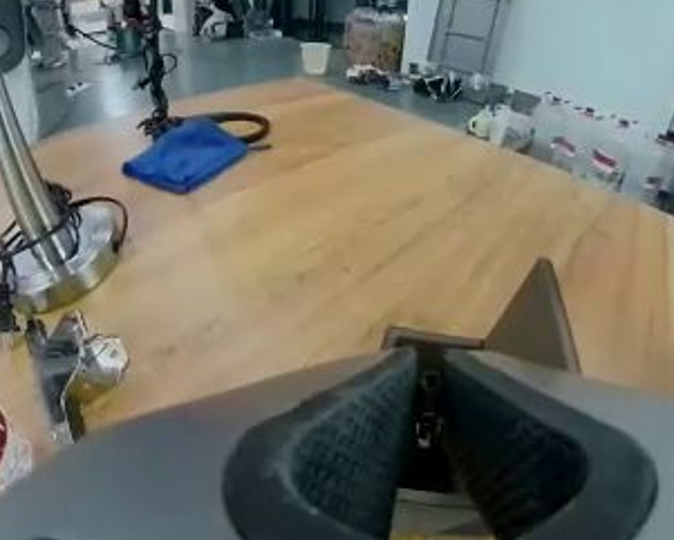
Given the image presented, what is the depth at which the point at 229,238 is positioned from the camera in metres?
0.388

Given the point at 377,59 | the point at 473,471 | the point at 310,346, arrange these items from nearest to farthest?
the point at 473,471, the point at 310,346, the point at 377,59

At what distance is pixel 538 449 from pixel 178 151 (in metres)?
0.570

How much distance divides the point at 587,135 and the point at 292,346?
98.99 inches

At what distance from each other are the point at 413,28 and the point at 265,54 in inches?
74.48

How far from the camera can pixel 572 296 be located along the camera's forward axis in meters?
0.305

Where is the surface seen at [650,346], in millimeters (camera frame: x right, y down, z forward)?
(296, 95, 248)

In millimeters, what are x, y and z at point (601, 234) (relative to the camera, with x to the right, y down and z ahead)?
(364, -34, 378)

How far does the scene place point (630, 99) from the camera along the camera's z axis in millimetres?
1489

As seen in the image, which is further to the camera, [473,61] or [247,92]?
[473,61]

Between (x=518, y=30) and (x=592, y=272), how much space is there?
251.9 centimetres

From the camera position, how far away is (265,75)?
2.846 m

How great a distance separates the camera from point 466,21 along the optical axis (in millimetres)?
2060

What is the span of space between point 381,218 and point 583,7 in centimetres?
246.3

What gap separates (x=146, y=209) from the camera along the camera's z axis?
42.6 centimetres

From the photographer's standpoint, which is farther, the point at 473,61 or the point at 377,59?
the point at 377,59

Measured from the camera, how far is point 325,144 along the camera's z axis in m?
0.571

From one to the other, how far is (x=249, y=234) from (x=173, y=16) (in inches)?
249.61

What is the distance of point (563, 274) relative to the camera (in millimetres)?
330

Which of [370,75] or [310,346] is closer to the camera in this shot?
[310,346]

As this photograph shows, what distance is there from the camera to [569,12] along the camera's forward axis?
1485 millimetres

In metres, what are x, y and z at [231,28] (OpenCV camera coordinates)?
(-1.776, -3.470, 4.297)

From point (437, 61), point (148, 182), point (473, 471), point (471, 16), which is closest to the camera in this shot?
point (473, 471)
